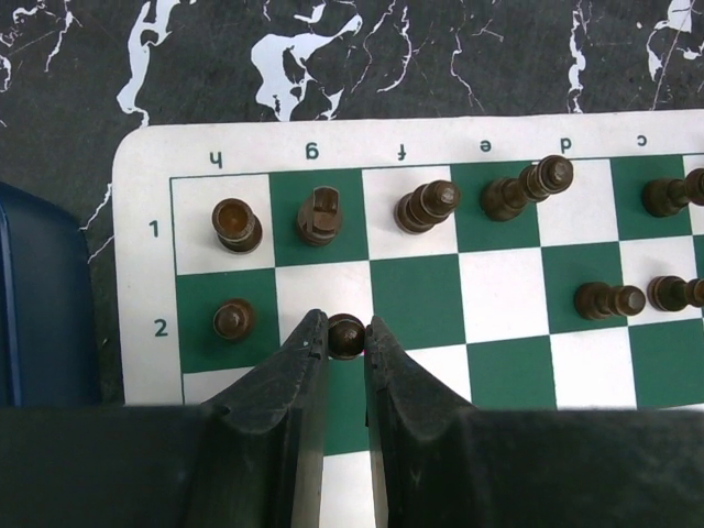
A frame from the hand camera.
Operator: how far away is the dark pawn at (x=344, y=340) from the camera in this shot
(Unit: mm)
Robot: 148
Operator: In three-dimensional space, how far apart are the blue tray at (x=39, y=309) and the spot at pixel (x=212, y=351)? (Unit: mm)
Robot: 60
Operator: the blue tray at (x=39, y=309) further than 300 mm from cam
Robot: No.
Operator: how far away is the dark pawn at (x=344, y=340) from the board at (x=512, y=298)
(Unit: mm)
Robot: 84
